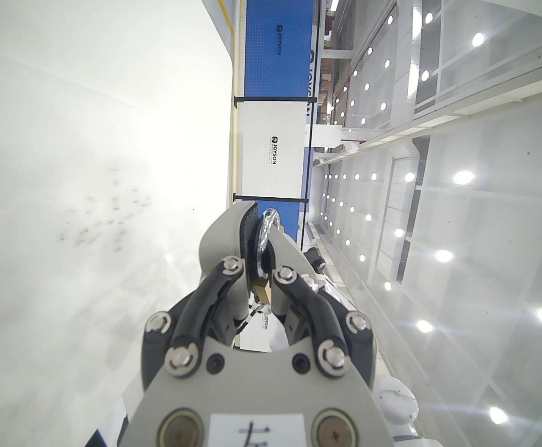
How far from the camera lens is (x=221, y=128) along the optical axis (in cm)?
52.8

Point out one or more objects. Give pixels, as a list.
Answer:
- silver shackle (266,226)

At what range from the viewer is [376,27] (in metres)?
8.829

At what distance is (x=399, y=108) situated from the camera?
27.904ft

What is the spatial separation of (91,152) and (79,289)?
12.9 cm

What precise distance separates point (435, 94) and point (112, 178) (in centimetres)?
1100.4

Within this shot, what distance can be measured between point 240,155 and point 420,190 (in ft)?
26.749

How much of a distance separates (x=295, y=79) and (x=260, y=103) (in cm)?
57.2

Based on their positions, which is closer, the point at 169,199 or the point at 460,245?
the point at 169,199

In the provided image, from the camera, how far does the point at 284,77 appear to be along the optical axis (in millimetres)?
2778

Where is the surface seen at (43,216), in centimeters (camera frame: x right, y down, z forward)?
(-16.8, -0.6, 14.4)

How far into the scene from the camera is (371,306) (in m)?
9.202

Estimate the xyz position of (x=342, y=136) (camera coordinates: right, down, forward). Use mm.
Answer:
(4156, -4630, 10475)

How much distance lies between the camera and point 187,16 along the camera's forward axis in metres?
0.298

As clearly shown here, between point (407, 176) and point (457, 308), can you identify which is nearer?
point (457, 308)

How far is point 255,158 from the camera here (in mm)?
3129

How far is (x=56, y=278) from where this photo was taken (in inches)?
6.26

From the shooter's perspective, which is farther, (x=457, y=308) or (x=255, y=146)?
(x=457, y=308)
